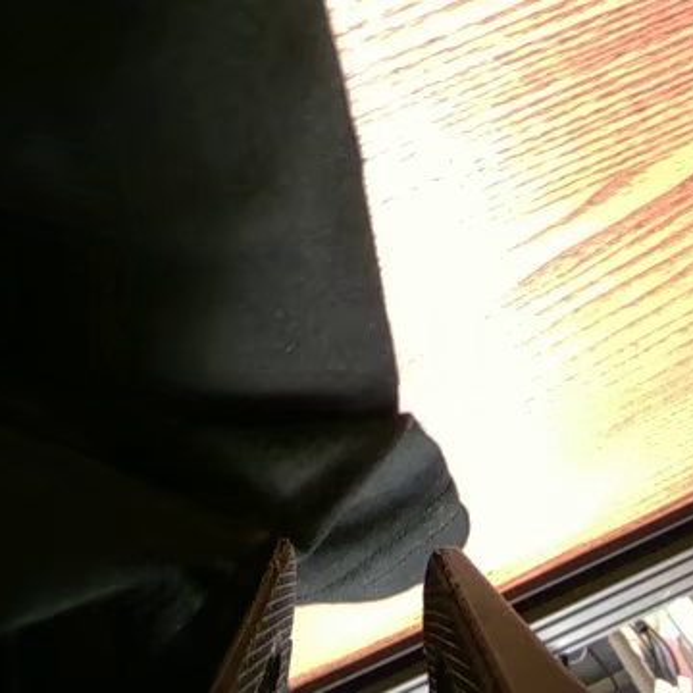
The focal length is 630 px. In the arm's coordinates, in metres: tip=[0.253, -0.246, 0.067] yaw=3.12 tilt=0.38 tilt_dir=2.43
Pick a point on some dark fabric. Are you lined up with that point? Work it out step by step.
Dark fabric: pixel (74, 368)
Where the gripper would land: (272, 303)
Error right in the image ≈ -0.047 m
Error up in the image ≈ -0.009 m
Image right, in the arm's axes = (cos(yaw), sin(yaw)) = (cos(3.12), sin(3.12)) = (-1.000, 0.022)
Image up, in the arm's axes = (-sin(yaw), cos(yaw)) = (-0.022, -1.000)
Move = error right * image right + error up * image up = -0.047 * (-1.000, 0.022) + (-0.009) * (-0.022, -1.000) = (0.047, 0.008) m
Target = tip + move = (0.253, -0.246) + (0.047, 0.008) = (0.300, -0.238) m
Distance to move = sqrt(0.047^2 + 0.008^2) = 0.048 m
Lined up (within 0.02 m)? 0.048 >= 0.02, so no
